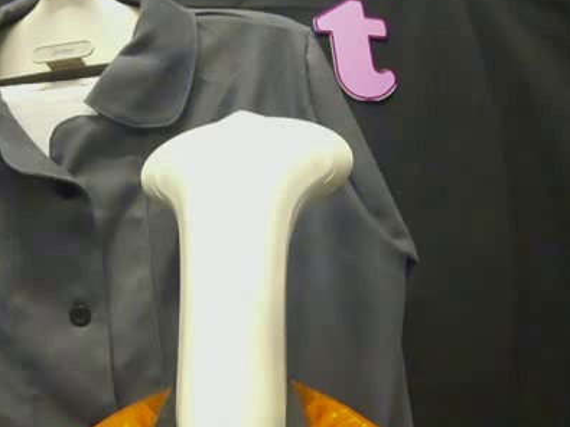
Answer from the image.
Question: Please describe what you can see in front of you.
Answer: A dark grey collared garment with buttons hangs on a pale hanger against a black backdrop. A smooth white object with a wide, T-shaped head is in front of it, between two orange tips at the bottom edge. A decorative letter is near the top.

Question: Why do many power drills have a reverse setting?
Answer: It lets the drill back screws out or free a stuck bit.

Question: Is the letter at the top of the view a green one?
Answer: No, it's pink or purple.

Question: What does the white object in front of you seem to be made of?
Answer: It looks like it's made of smooth, glossy plastic.

Question: What's the camera's distance to the point at column 489, row 179, in centimeters?
Answer: It's roughly 121.5 cm from the lens.

Question: From the camera's point of view, is the garment steamer at column 237, row 332 more than 30 cm away? Yes or no?
Answer: No.

Question: Give the 3D distance separating the point at column 361, row 110 and the point at column 156, row 388. Answer in centimeters.
Answer: Straight line: 98.3 cm.

Question: Using depth, how far is the point at column 74, row 25 from the garment steamer at column 237, row 332, in centimeters?
Answer: 40.4 cm or so.

